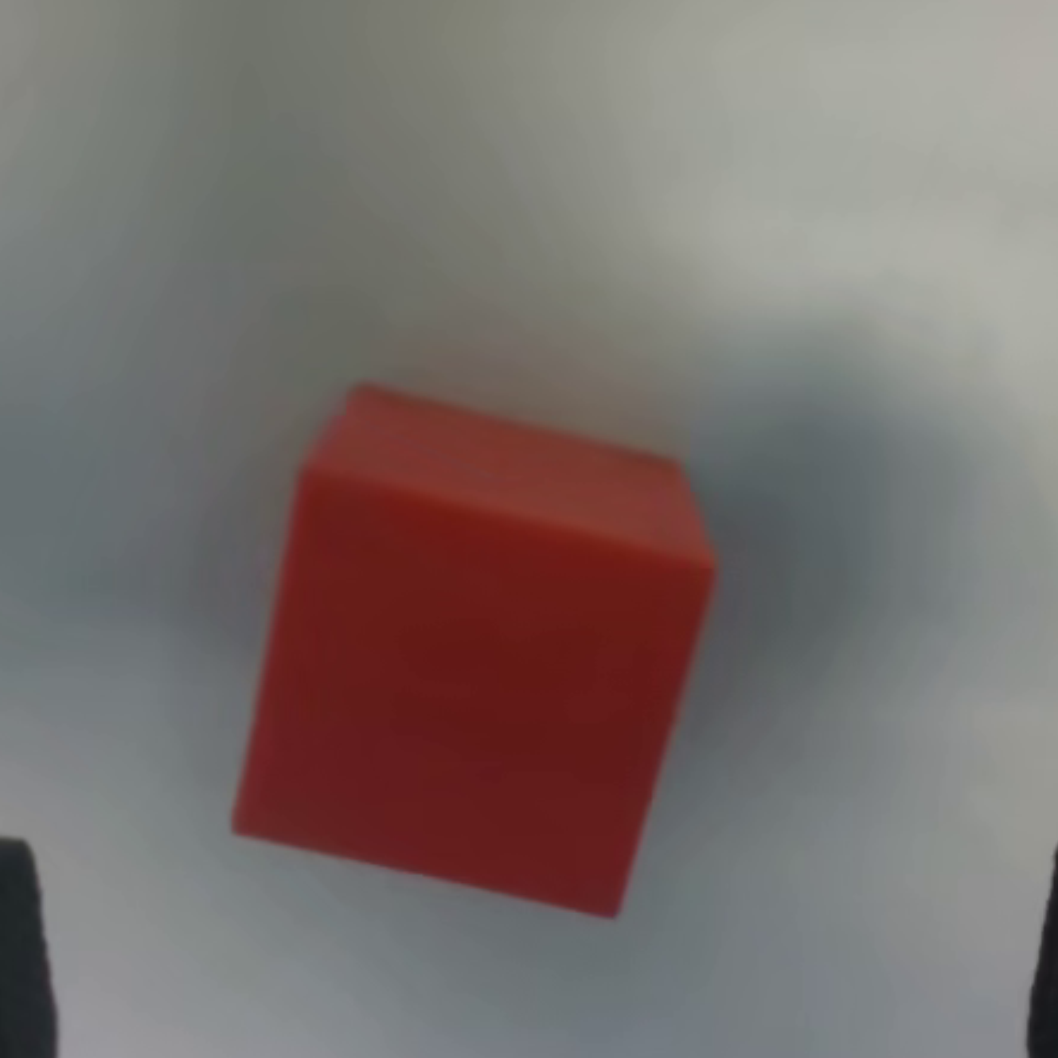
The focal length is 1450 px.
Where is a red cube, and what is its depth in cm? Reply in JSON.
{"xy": [478, 648], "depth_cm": 14.4}
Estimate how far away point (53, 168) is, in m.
0.162
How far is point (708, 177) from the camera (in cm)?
15.7
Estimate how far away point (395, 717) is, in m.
0.147
